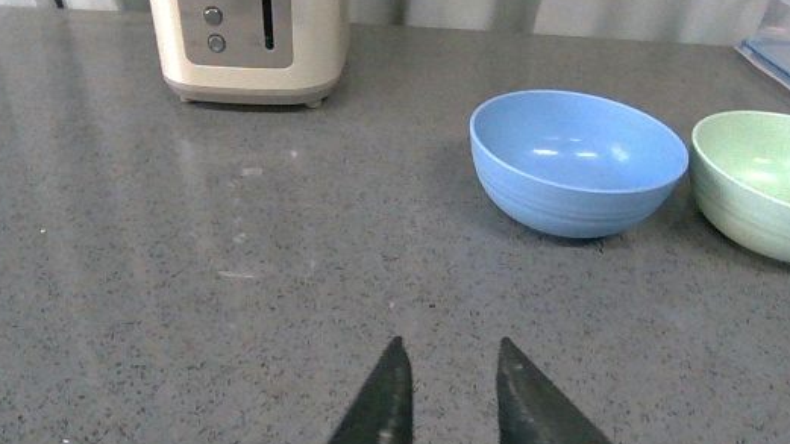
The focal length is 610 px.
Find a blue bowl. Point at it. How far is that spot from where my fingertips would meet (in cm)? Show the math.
Where the fingertips would meet: at (441, 359), depth: about 10.2 cm
Blue bowl: at (578, 165), depth: about 42.0 cm
Ahead = object depth - fingertip depth = 42.0 - 10.2 = 31.8 cm
Right of the fingertips: about 12.4 cm
Down from the fingertips: about -6.7 cm
Total distance = sqrt(ahead^2 + right^2 + down^2) = sqrt(31.8^2 + 12.4^2 + (-6.7)^2) = 34.8 cm
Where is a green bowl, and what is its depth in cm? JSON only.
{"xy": [780, 181], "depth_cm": 41.5}
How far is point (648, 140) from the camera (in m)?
0.40
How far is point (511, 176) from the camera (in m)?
0.34
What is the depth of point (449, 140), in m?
0.49
